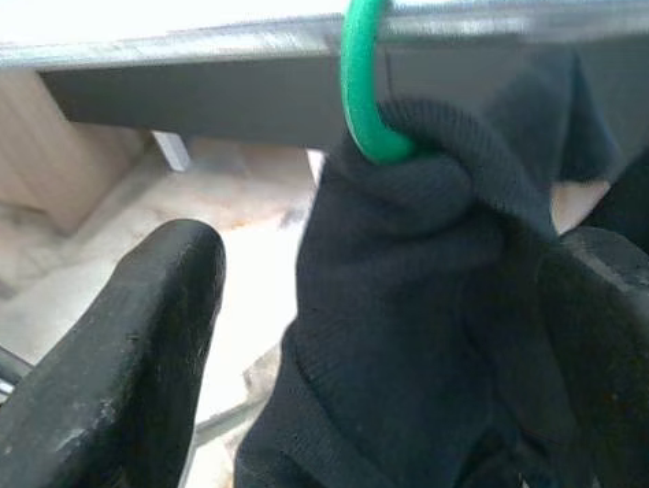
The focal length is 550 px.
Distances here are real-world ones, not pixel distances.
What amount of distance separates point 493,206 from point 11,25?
129mm

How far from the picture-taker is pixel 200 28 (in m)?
0.122

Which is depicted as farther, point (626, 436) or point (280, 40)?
point (280, 40)

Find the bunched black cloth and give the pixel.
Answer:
(423, 355)

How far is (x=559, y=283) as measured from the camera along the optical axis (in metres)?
0.089

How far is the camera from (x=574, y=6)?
9.2 cm

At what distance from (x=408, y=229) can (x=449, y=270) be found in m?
0.013

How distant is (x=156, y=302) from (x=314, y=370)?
52 mm

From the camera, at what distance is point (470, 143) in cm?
9.2

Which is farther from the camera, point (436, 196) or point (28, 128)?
point (28, 128)

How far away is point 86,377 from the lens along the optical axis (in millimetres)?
60

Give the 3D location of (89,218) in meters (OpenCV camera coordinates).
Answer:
(-0.513, -0.055, 1.196)

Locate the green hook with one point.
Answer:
(368, 55)

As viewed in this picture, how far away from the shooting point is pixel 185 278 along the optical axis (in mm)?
82

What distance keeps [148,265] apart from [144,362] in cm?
1.9

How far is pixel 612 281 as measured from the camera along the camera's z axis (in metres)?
0.075

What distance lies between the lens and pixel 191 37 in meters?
0.125

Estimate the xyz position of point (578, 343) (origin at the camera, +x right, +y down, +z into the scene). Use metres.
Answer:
(0.039, 0.015, 0.083)
